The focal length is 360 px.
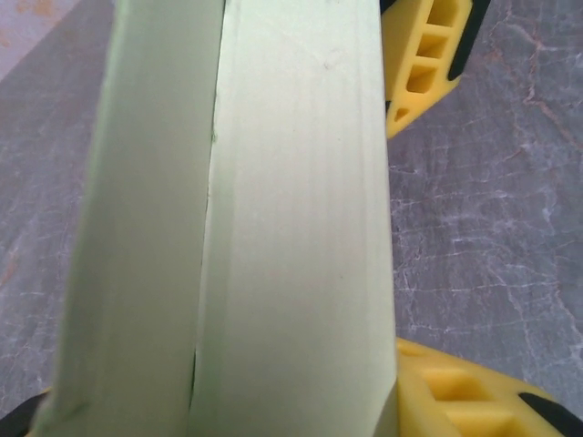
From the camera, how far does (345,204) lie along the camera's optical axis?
7.2cm

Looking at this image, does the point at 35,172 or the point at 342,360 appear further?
the point at 35,172

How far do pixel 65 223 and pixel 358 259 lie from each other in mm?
278

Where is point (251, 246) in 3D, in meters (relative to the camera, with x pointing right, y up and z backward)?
(-0.007, -0.005, -0.068)

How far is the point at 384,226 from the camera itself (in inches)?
2.81

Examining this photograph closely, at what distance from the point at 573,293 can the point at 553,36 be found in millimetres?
174

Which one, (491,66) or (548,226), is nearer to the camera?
(548,226)

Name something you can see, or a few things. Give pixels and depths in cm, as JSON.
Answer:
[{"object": "box", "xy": [291, 228], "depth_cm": 7.0}]

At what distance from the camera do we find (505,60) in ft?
0.763

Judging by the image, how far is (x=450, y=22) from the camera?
4.92 inches

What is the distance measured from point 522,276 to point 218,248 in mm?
160

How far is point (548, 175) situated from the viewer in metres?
0.186

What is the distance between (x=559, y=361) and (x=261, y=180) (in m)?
0.154

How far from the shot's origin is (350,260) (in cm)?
6.9

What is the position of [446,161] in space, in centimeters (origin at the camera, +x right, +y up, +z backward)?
(9.3, 3.4, -20.8)

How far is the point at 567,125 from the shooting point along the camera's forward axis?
197mm

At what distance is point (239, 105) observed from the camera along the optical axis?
0.076m
